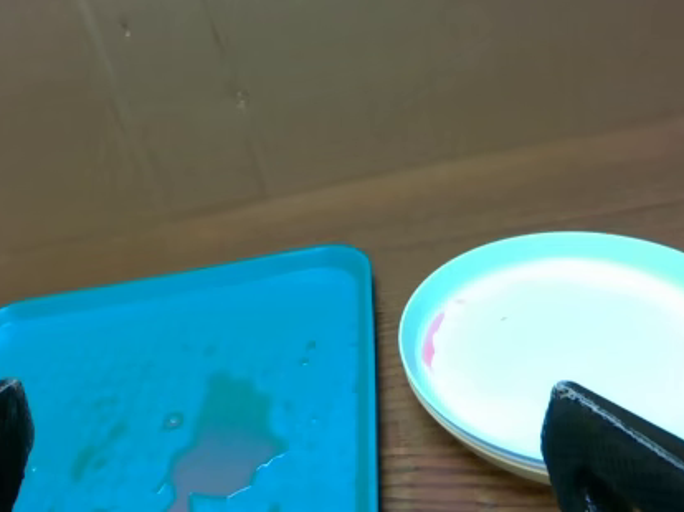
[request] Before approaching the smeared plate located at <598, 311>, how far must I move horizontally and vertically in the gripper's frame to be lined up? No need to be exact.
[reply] You'd move 0.19 m right and 0.12 m down.
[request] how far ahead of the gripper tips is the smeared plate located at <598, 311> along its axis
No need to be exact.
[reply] I'd say 0.20 m.
